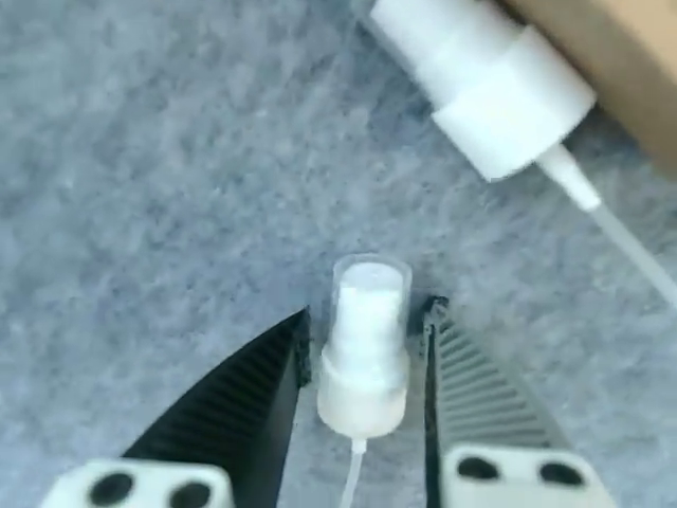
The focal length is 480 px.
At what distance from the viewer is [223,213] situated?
11.0cm

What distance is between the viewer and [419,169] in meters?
0.105

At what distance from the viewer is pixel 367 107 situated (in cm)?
9.8

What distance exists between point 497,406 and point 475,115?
53 millimetres

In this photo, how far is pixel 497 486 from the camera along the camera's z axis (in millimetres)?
72

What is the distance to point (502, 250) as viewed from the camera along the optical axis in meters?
0.113

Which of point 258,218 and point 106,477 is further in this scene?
point 258,218

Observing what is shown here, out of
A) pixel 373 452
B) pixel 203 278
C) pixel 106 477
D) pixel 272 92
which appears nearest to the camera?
pixel 106 477

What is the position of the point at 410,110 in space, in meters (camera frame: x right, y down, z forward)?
(0.015, -0.029, 0.099)

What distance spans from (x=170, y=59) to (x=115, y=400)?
0.314ft

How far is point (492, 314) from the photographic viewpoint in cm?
12.2

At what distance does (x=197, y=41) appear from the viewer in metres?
0.093

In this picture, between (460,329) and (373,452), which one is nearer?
(460,329)

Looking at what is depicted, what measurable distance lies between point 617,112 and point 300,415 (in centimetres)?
10.8

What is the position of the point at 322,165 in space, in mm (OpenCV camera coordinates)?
(-4, -19, 104)

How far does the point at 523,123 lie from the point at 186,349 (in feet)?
0.325

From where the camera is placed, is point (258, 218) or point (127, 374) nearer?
point (258, 218)

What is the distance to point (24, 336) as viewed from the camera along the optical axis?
12.7cm

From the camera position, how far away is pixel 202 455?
0.082m

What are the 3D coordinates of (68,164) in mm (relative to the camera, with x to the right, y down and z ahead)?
(-59, -19, 105)

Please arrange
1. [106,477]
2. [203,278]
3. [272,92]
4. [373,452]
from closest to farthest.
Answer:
[106,477]
[272,92]
[203,278]
[373,452]

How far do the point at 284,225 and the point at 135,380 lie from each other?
0.065m
